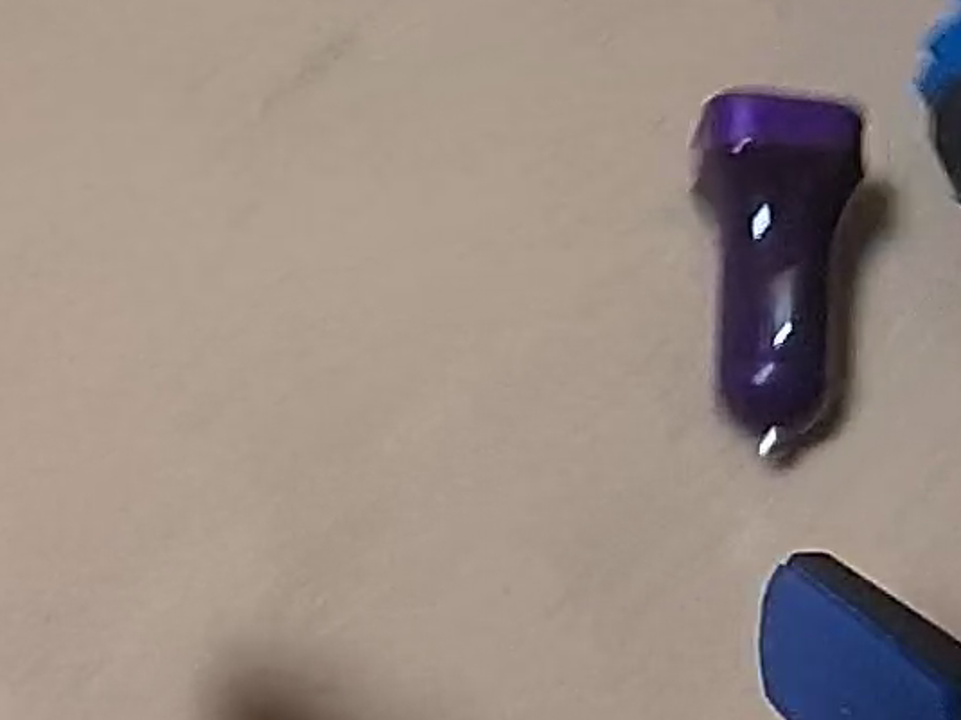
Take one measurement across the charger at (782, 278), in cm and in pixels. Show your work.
Actual size ≈ 6.0 cm
Endpoints: (776, 92), (789, 455)
Size in pixels = √((789 − 776)² + (455 − 92)²) = 363 px
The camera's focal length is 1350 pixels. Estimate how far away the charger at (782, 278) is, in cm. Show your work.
Distance = focal length × actual size ÷ size in pixels = 1350 × 6.0 ÷ 363 = 22.3 cm
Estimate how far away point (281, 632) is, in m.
0.207
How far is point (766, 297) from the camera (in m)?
0.212
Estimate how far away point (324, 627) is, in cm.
20.7
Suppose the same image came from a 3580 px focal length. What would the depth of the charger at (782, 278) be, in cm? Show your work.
Distance = focal length × actual size ÷ size in pixels = 3580 × 6.0 ÷ 363 = 59.2 cm
